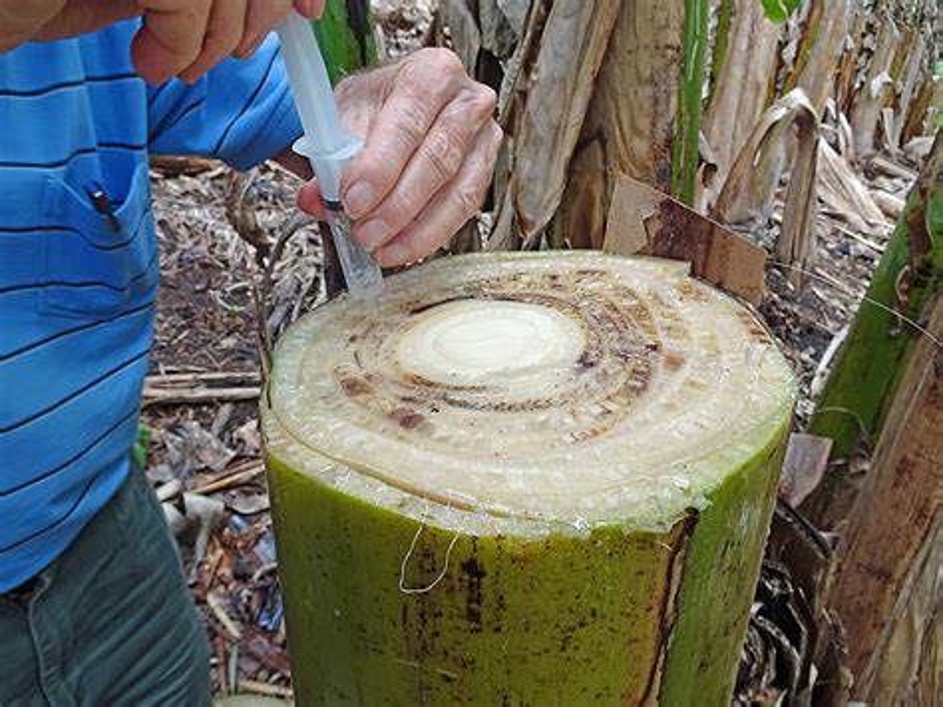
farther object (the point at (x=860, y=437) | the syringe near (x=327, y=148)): point at (x=860, y=437)
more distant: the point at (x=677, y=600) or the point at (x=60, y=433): point at (x=60, y=433)
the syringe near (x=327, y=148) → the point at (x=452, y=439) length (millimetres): 188
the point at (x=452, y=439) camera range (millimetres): 744
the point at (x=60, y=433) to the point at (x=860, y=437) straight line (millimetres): 649
